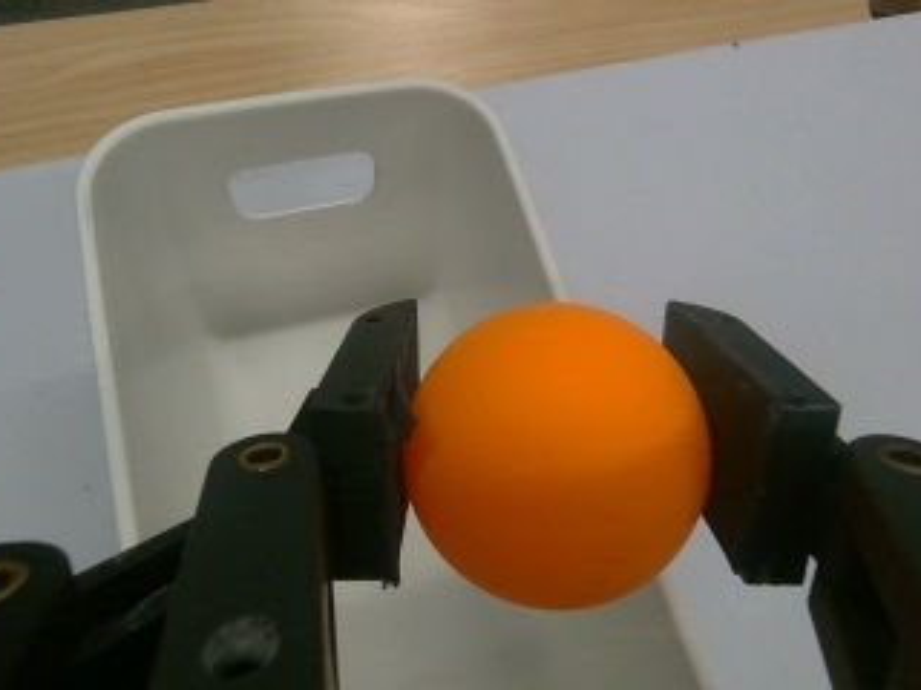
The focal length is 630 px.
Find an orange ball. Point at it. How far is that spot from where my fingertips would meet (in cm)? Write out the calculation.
Where the fingertips would meet: pixel (533, 356), depth ≈ 11.2 cm
Orange ball: pixel (559, 444), depth ≈ 8.0 cm
Ahead = object depth − fingertip depth = 8.0 − 11.2 = -3.2 cm
Right of the fingertips ≈ 0.1 cm
Down from the fingertips ≈ 1.1 cm
Total distance = √(ahead² + right² + down²) = √((-3.2)² + 0.1² + 1.1²) = 3.4 cm
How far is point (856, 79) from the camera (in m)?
0.326
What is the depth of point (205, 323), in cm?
20.7
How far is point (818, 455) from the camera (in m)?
0.076
